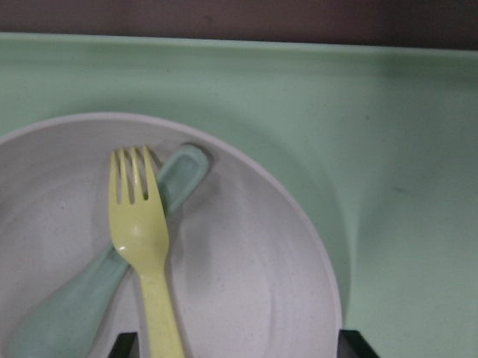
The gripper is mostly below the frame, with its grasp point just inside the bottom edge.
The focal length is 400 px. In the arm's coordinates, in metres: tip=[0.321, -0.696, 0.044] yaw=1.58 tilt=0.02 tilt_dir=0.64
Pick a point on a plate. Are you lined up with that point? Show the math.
Plate: pixel (257, 289)
Spot straight below the gripper: (231, 312)
Gap right in the image ≈ 0.013 m
Gap up in the image ≈ 0.011 m
Image right, in the arm's axes = (cos(yaw), sin(yaw)) = (cos(1.58), sin(1.58)) = (-0.009, 1.000)
Image up, in the arm's axes = (-sin(yaw), cos(yaw)) = (-1.000, -0.009)
Move = gap right · image right + gap up · image up = 0.013 · (-0.009, 1.000) + 0.011 · (-1.000, -0.009) = (-0.011, 0.013) m
Goal = tip + move = (0.321, -0.696) + (-0.011, 0.013) = (0.310, -0.683) m
Distance to move = √((-0.011)² + 0.013²) = 0.017 m
Lined up (within 0.02 m)? 0.017 < 0.02, so yes
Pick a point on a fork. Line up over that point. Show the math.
Fork: pixel (140, 243)
Spot straight below the gripper: (231, 312)
Gap right in the image ≈ -0.041 m
Gap up in the image ≈ 0.039 m
Image right, in the arm's axes = (cos(yaw), sin(yaw)) = (cos(1.58), sin(1.58)) = (-0.009, 1.000)
Image up, in the arm's axes = (-sin(yaw), cos(yaw)) = (-1.000, -0.009)
Move = gap right · image right + gap up · image up = -0.041 · (-0.009, 1.000) + 0.039 · (-1.000, -0.009) = (-0.039, -0.041) m
Goal = tip + move = (0.321, -0.696) + (-0.039, -0.041) = (0.282, -0.737) m
Distance to move = √((-0.039)² + (-0.041)²) = 0.057 m
Lined up before the move (within 0.02 m)? 0.057 ≥ 0.02, so no
